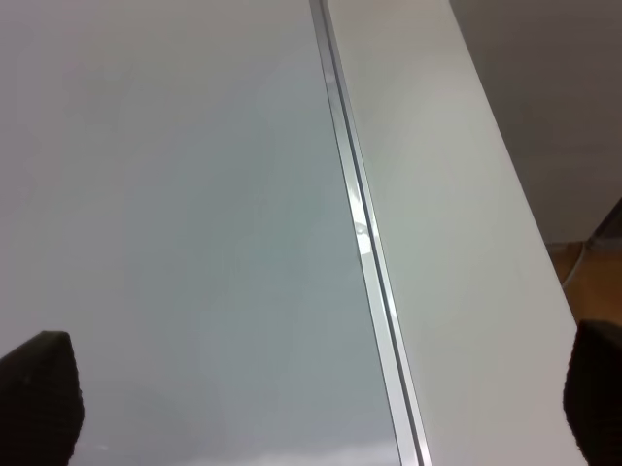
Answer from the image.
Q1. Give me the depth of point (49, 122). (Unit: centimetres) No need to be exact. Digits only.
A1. 49

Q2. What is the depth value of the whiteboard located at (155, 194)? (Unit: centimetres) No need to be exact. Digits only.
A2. 46

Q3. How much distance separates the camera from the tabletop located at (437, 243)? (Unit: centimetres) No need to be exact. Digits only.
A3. 45

